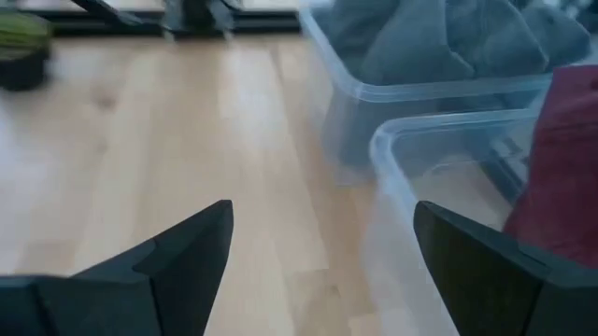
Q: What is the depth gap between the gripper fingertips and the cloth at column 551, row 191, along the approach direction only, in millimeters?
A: 112 mm
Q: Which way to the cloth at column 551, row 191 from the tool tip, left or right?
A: Right
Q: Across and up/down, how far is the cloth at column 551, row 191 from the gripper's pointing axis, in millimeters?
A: Right by 181 mm, down by 41 mm
